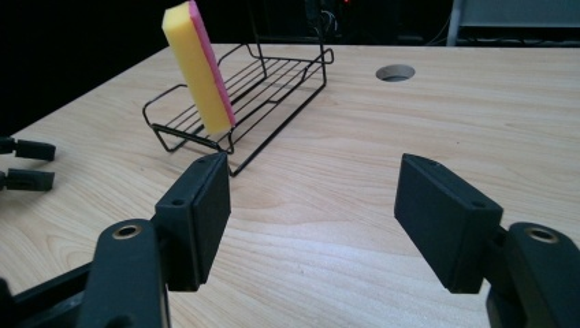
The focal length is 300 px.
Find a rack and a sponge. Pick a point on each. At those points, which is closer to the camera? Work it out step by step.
Rack: pixel (277, 84), depth ≈ 43.9 cm
Sponge: pixel (183, 29), depth ≈ 23.7 cm
Comparison: 23.7 < 43.9
Answer: sponge
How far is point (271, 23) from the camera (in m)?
1.492
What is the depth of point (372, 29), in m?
1.718
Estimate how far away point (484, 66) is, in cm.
36.2
